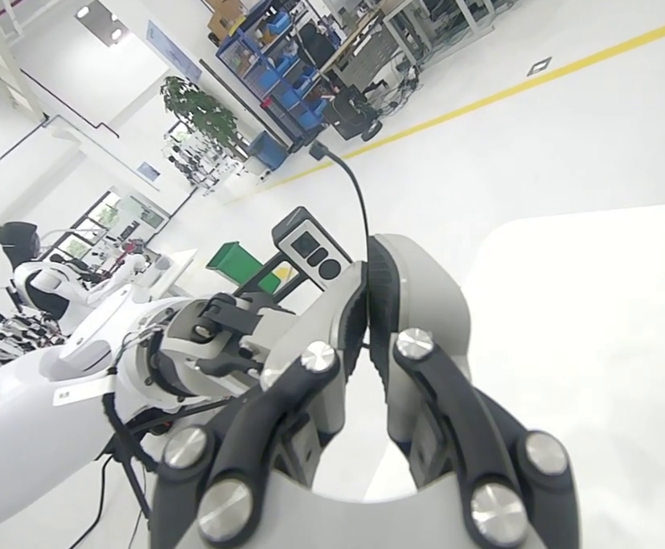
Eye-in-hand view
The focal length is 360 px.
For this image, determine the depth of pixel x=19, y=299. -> 228.6 cm.
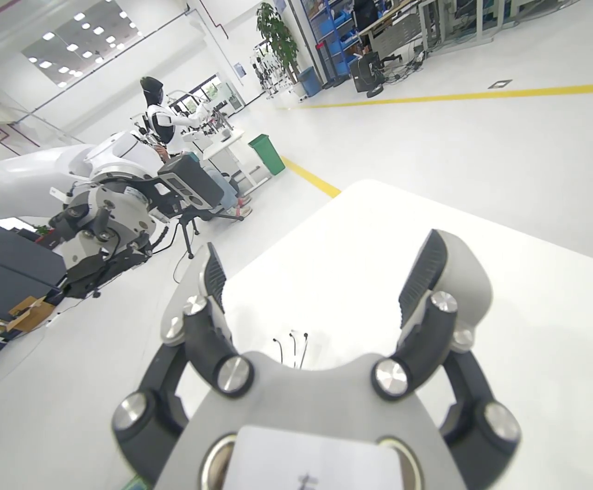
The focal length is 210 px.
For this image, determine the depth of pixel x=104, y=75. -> 458.0 cm.
